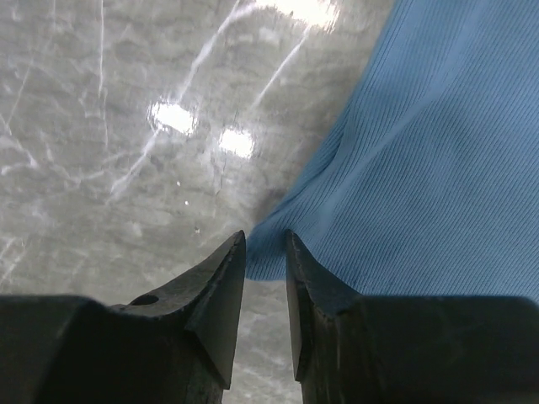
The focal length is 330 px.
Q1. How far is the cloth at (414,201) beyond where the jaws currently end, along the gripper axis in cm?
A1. 1.1cm

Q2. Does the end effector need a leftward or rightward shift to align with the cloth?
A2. right

